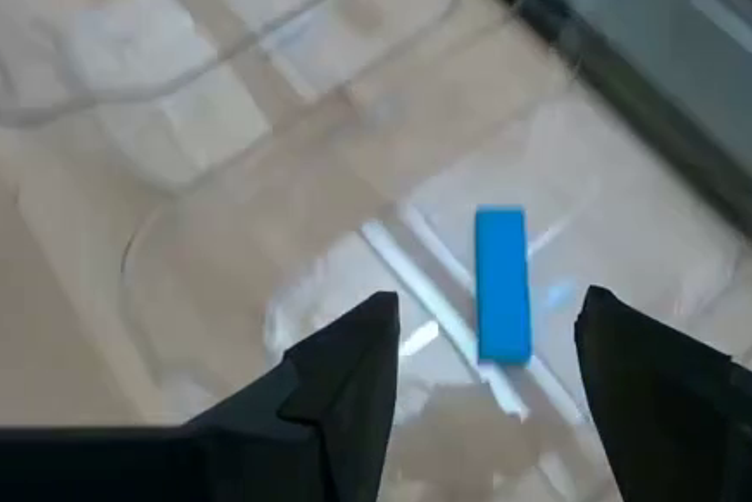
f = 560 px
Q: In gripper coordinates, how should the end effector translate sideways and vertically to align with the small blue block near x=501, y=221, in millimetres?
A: right 20 mm / down 48 mm
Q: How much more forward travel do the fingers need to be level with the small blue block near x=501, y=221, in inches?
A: 6.7 in
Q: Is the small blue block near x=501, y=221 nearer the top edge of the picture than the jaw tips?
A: yes
